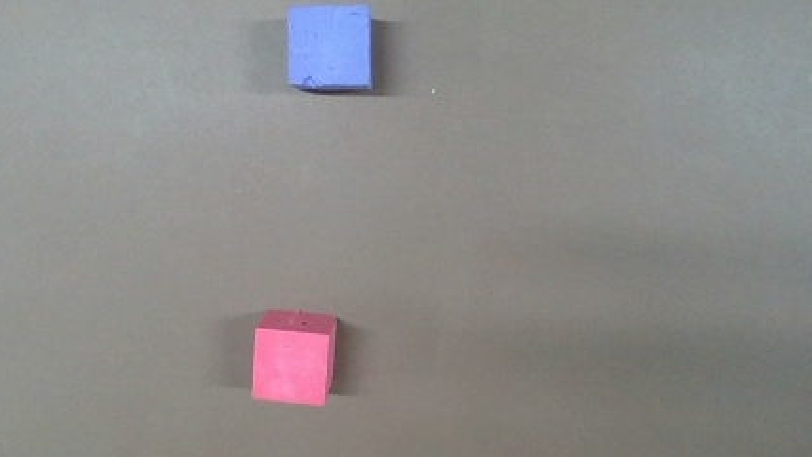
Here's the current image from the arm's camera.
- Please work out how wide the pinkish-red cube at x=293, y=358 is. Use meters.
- Just about 0.065 meters.
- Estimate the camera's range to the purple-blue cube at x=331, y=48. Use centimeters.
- Estimated at 55.2 centimeters.
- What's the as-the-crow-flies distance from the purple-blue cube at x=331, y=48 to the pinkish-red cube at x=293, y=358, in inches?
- About 9.5 inches apart.
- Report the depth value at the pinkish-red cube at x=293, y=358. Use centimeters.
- Estimated at 58.6 centimeters.
